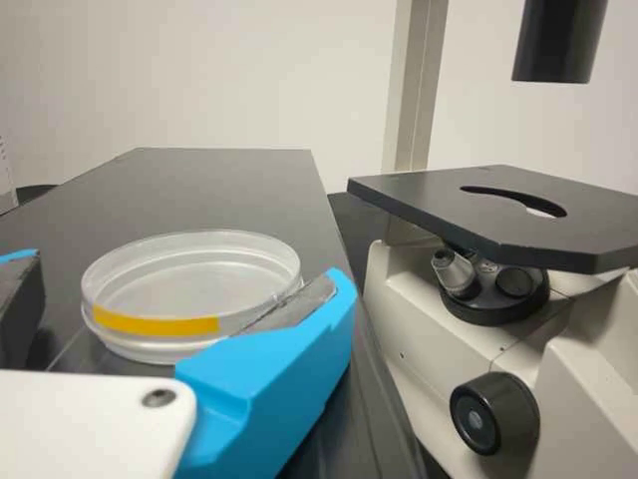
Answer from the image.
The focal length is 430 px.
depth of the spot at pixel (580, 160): 105.0 cm
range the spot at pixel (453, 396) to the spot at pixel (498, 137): 90.7 cm
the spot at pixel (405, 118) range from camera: 39.6 cm
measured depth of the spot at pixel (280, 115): 101.1 cm
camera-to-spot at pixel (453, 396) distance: 27.3 cm
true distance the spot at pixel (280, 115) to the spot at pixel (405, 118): 66.1 cm
